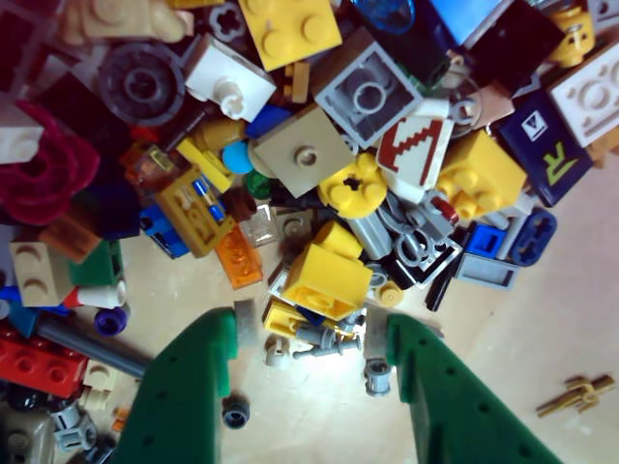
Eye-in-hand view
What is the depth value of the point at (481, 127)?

8.2 cm.

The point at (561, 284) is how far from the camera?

9.7 cm.

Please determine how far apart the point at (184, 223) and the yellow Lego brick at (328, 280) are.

3.8 cm.

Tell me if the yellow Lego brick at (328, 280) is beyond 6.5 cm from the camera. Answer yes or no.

Yes.

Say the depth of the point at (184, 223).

7.9 cm.

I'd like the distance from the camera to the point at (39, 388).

9.5 cm.

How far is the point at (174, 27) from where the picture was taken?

7.2 cm.

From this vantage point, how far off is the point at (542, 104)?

8.1 cm.

